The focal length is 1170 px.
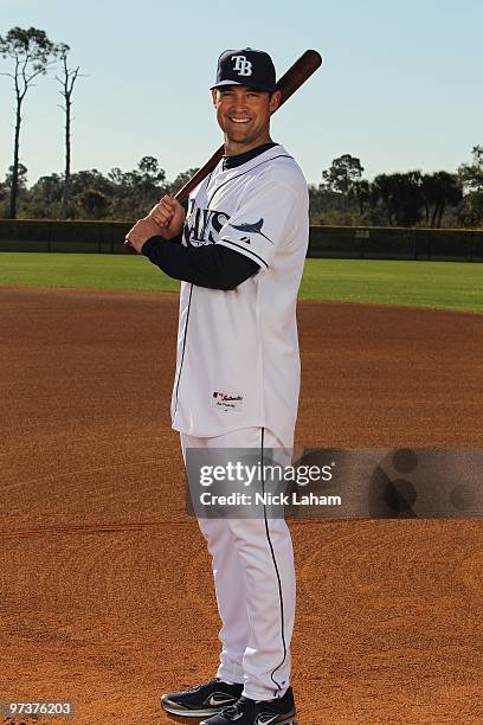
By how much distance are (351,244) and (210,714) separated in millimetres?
50956

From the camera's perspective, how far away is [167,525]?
606 centimetres

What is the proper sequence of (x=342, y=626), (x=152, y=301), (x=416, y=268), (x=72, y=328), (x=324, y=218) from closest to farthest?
(x=342, y=626), (x=72, y=328), (x=152, y=301), (x=416, y=268), (x=324, y=218)

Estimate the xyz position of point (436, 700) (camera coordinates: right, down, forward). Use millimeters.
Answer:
(634, 1101, 3803)

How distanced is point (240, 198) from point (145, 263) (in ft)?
120

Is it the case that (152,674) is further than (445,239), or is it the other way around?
(445,239)

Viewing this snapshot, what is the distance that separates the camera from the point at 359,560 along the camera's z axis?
543 centimetres

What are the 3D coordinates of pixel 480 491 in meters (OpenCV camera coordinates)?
(1.38, 0.74, 6.76)

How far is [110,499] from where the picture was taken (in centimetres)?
655

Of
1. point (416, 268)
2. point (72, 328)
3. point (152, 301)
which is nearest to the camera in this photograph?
point (72, 328)

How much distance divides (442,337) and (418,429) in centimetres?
704

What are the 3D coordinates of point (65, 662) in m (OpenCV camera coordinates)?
(-0.62, 1.06, 4.12)

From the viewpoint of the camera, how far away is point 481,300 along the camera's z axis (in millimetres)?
24172

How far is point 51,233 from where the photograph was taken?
5469cm

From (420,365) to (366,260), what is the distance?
126 ft

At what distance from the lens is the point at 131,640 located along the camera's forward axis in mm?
4375

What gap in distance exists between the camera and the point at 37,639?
4379 millimetres

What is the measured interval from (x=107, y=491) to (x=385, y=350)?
307 inches

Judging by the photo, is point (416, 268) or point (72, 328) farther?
point (416, 268)

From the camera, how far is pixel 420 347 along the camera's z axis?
1435 centimetres

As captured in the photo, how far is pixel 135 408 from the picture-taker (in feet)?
31.2

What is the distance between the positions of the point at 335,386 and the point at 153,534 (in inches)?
205
